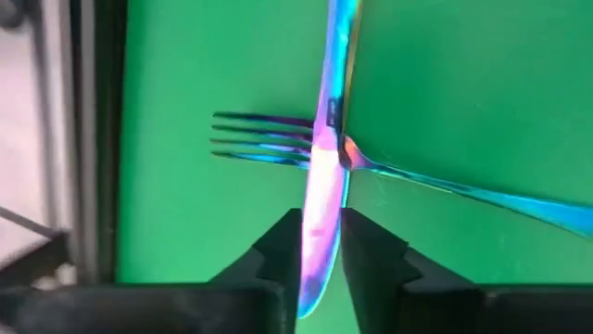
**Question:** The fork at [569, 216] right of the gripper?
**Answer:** yes

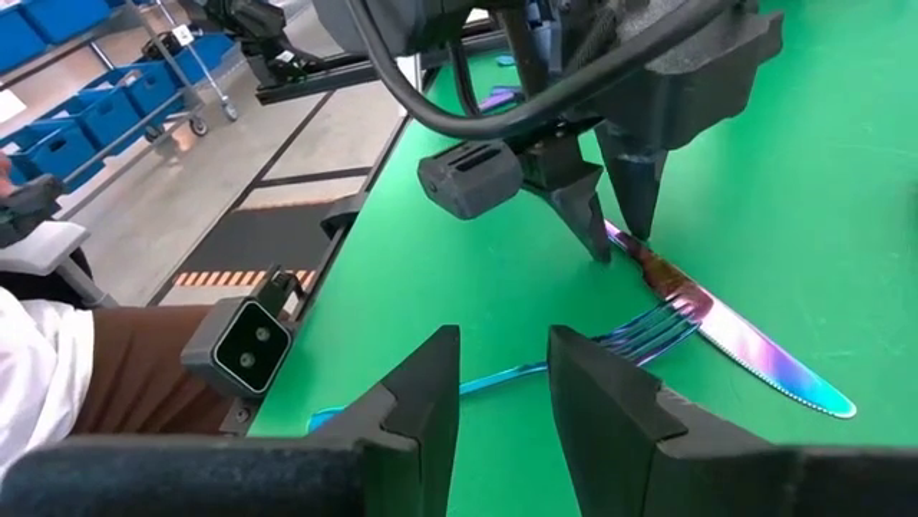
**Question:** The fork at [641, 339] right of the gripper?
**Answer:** yes

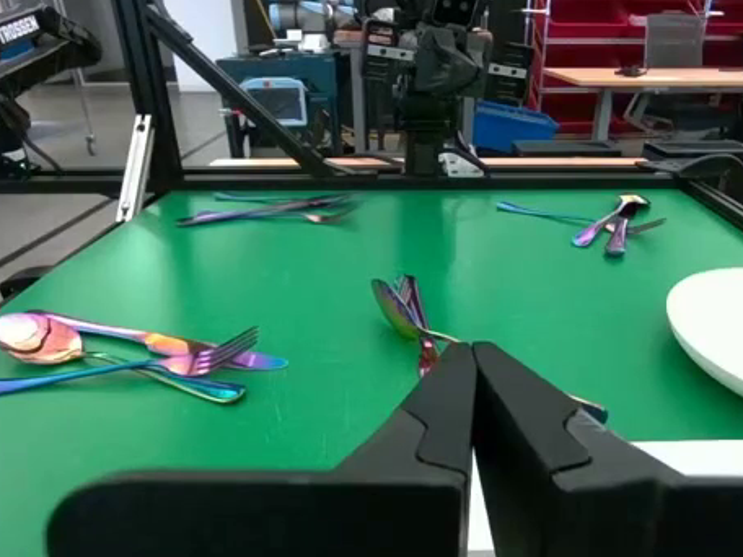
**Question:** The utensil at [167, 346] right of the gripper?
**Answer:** no

